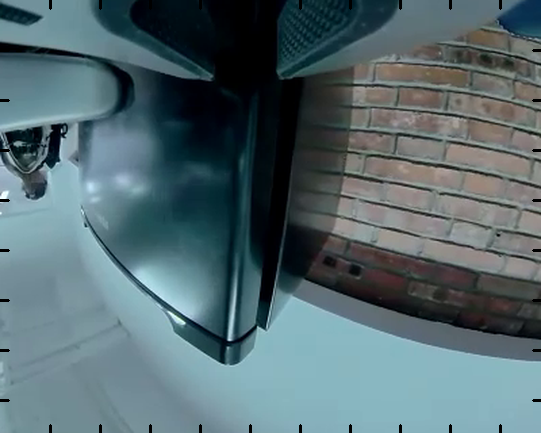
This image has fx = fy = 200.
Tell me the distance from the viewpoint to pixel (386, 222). The depth is 50.9 centimeters.
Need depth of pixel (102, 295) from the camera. Roughly 181.0 centimeters.
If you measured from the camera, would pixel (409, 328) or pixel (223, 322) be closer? pixel (223, 322)
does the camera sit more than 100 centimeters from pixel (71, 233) yep
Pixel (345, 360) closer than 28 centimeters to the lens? nope
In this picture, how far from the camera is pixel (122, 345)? Looks like 152.2 centimeters.
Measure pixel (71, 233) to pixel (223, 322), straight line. I get 353.3 centimeters.
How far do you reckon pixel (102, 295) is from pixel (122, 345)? roughly 64.8 centimeters
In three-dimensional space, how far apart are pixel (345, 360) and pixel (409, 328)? ~18.8 centimeters
